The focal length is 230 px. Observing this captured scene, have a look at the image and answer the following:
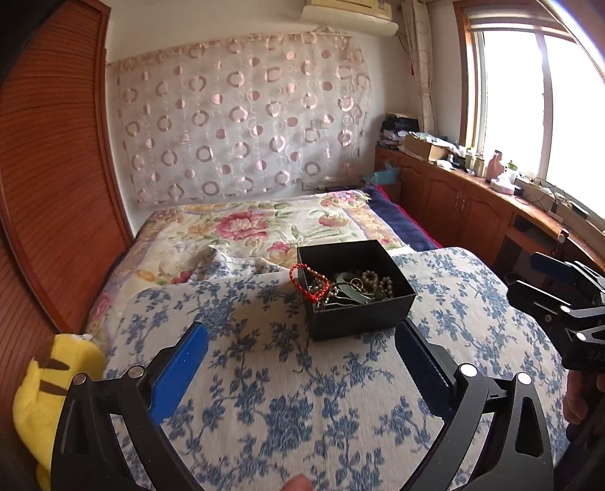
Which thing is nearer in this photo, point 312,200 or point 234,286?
point 234,286

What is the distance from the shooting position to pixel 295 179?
2071mm

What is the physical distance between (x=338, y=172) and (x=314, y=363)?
6.820 feet

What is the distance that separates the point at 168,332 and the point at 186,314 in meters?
0.040

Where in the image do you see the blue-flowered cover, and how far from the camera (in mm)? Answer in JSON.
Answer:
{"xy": [287, 408], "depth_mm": 201}

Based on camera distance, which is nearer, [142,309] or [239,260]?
[142,309]

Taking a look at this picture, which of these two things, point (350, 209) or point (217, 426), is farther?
point (350, 209)

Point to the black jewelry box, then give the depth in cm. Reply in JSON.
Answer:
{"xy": [359, 314], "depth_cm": 25.0}

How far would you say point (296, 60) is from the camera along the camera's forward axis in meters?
1.436

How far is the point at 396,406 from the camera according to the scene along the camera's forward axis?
193 millimetres

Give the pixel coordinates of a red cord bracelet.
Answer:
[303, 281]

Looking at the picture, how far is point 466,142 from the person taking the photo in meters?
1.389

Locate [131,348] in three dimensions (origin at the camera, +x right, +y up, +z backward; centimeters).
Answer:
(-24.1, -12.8, -24.4)

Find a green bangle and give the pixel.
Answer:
(350, 289)

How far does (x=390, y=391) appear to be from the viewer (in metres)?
0.209

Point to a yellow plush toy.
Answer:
(42, 393)

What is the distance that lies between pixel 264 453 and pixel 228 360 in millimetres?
120

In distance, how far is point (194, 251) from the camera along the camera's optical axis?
0.951 meters

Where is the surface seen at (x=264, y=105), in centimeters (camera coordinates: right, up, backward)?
(-31.4, 126.2, -162.4)

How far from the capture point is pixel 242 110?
1604 mm

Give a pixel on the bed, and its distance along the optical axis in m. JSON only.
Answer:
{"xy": [265, 223], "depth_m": 1.151}

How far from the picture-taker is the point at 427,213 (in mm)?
1581

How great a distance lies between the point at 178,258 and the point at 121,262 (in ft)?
0.938
